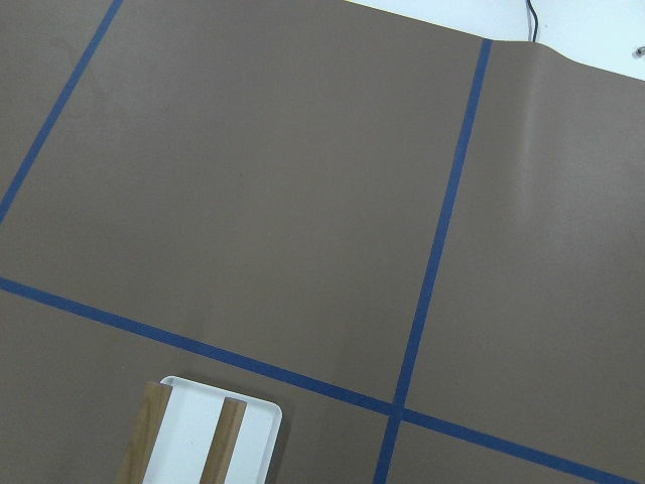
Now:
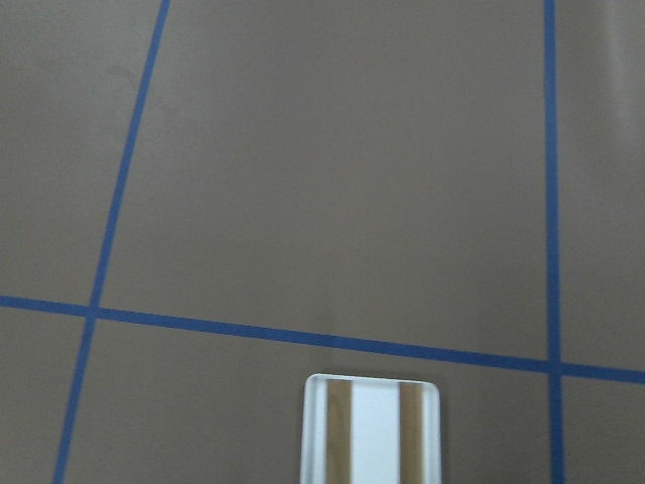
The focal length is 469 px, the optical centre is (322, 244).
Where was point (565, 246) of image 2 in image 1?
[434, 302]
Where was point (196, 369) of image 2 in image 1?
[57, 348]
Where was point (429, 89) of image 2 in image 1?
[349, 130]
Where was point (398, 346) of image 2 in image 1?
[259, 364]
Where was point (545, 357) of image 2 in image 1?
[391, 400]
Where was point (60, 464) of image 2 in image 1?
out of view
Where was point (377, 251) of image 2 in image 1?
[262, 270]
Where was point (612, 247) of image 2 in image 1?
[474, 311]
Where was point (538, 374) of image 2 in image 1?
[380, 415]
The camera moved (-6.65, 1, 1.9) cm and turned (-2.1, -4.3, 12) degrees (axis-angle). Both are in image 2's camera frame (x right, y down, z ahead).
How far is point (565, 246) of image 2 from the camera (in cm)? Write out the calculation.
Match in image 1: (434, 302)
Lens distortion: small
With the camera's turn undone = (434, 302) rotated by (2.1, 4.3, -12) degrees = (479, 257)
Disparity in x = 479 - 565 = -86 px
Pixels from centre = 479 - 322 = 157 px
Depth = (focal length * move right - pixels from centre * move ahead) / disparity = (469 * (-6.65) - 157 * 1.9) / (-86) = (-3118.85 - 298.3) / (-86) = -3417.15 / (-86) = 39.7 cm
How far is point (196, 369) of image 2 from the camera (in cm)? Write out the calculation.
Match in image 1: (57, 348)
Lens distortion: small
With the camera's turn undone = (57, 348) rotated by (2.1, 4.3, -12) degrees = (128, 374)
Disparity in x = 128 - 196 = -68 px
Pixels from centre = 128 - 322 = -194 px
Depth = (focal length * move right - pixels from centre * move ahead) / disparity = (469 * (-6.65) - (-194) * 1.9) / (-68) = (-3118.85 - (-368.6)) / (-68) = -2750.25 / (-68) = 40.4 cm
